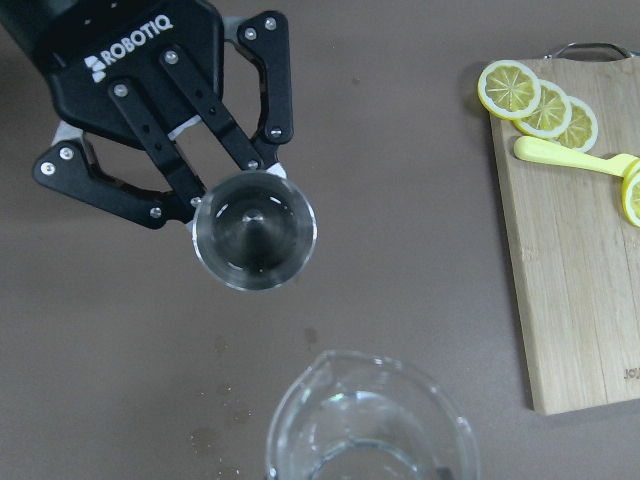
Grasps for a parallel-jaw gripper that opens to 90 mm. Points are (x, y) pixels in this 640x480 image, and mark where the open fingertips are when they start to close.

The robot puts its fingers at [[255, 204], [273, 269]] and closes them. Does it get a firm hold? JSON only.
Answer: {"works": false, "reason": "too_narrow"}

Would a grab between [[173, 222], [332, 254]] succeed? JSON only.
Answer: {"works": true}

